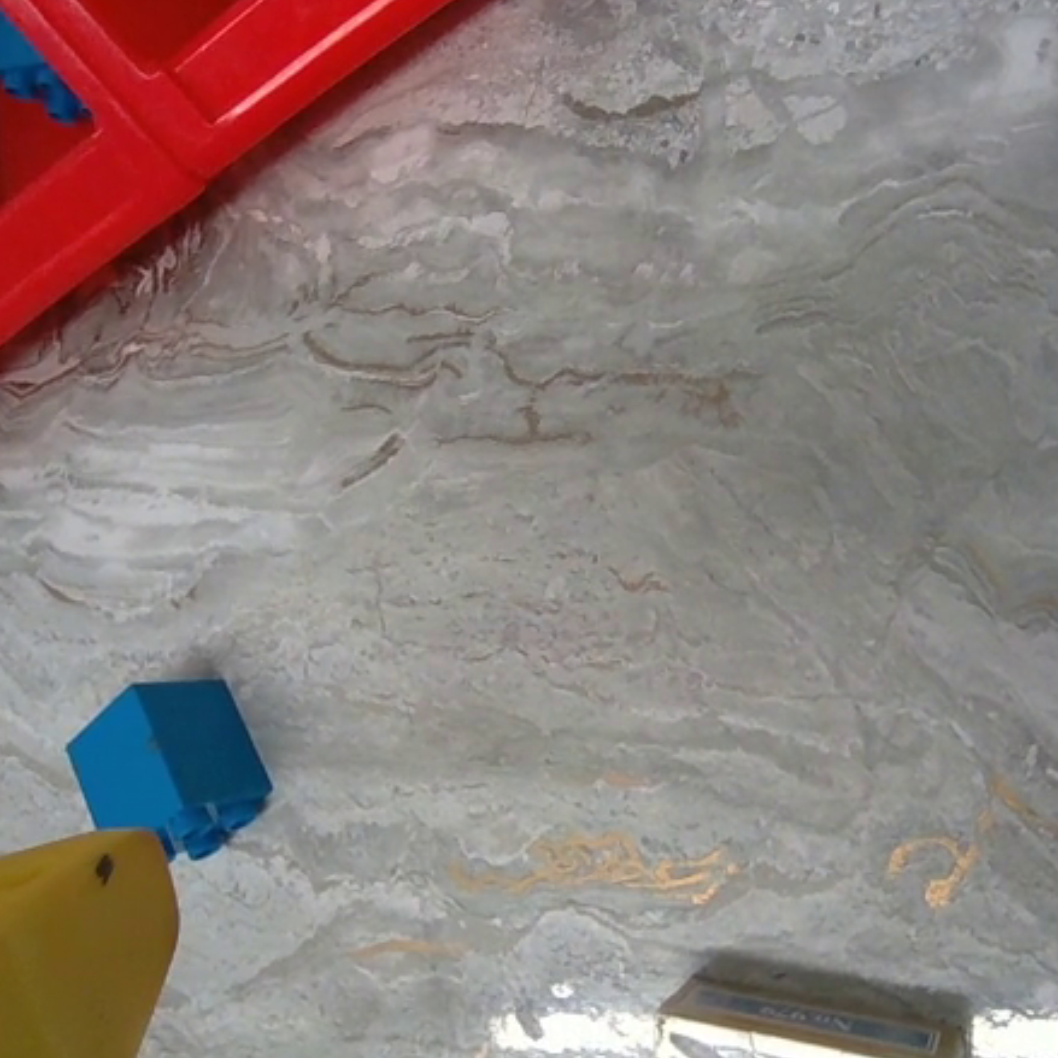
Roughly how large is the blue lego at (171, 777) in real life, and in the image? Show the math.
True size ≈ 5.0 cm
Endpoints: (130, 687), (206, 853)
Size in the image = √((206 − 130)² + (853 − 687)²) = 183 px
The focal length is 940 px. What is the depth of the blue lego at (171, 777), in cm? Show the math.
Distance from the camera = focal length × true size / size in the image = 940 × 5.0 / 183 = 25.7 cm
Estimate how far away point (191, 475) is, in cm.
29.8
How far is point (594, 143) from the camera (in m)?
0.25
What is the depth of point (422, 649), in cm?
25.3
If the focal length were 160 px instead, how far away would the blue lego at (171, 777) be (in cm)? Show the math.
Distance from the camera = focal length × true size / size in the image = 160 × 5.0 / 183 = 4.4 cm
